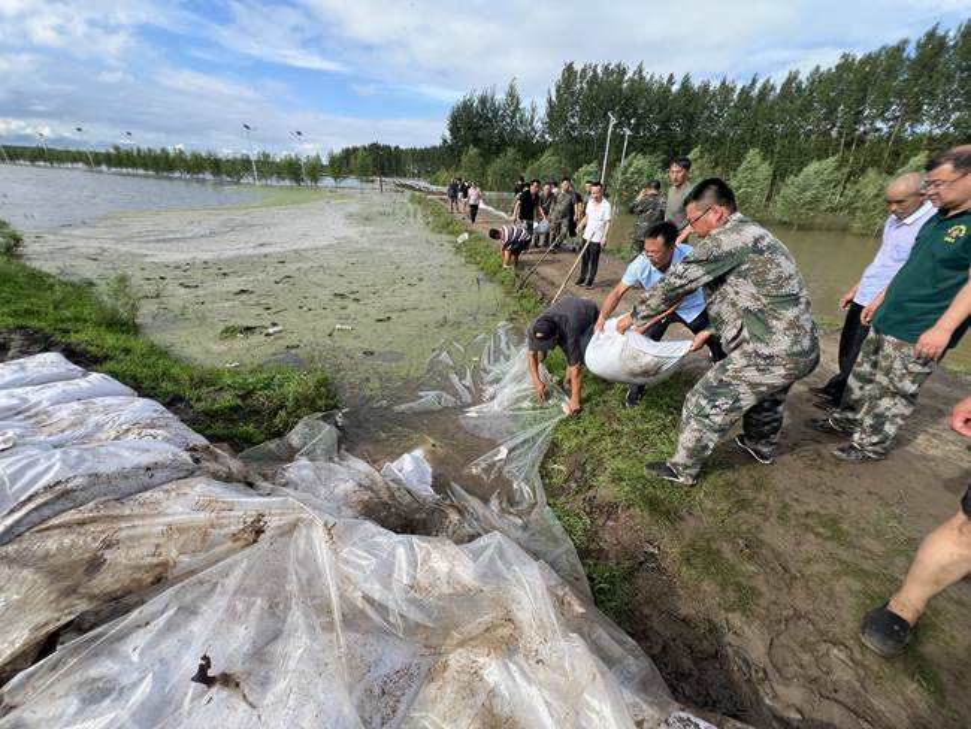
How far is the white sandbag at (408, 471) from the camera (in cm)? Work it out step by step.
Edge pixels: (380, 471), (432, 471)
Actual span ≈ 29.5 cm
Span in pixels = 432 − 380 = 52 px
Focal length ≈ 420 px
Depth = focal length × actual span / span in pixels = 420 × 29.5 / 52 = 238.3 cm
